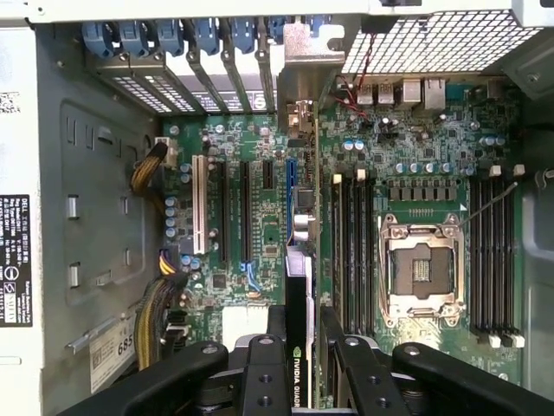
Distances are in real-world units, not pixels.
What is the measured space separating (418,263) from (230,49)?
0.234 meters

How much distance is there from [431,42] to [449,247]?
6.93 inches

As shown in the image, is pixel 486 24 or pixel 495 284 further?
pixel 495 284

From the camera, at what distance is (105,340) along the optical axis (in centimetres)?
22.4

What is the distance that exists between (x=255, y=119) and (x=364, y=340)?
231 mm

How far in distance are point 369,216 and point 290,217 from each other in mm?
70

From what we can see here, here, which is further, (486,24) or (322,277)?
(322,277)

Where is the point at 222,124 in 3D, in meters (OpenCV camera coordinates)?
(-0.049, -0.078, 0.305)

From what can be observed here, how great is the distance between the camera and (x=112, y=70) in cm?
20.2

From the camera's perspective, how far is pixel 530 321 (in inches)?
11.68

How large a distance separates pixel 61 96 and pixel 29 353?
0.132 m

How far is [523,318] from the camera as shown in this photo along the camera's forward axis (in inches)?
11.79

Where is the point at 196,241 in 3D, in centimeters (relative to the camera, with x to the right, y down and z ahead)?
(-6.9, 2.6, 29.4)

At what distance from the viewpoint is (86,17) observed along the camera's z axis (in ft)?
0.515

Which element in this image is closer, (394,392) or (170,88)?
(394,392)

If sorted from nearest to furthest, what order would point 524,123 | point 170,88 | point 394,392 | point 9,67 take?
point 394,392 → point 9,67 → point 170,88 → point 524,123

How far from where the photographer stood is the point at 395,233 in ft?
0.986

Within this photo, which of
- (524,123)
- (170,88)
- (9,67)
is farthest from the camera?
(524,123)

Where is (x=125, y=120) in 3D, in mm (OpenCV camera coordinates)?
(-113, -67, 253)

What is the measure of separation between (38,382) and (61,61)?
16.5 cm

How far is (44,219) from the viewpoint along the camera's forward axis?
0.168 metres

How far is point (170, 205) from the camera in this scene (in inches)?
11.83

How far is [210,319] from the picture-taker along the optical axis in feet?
1.019
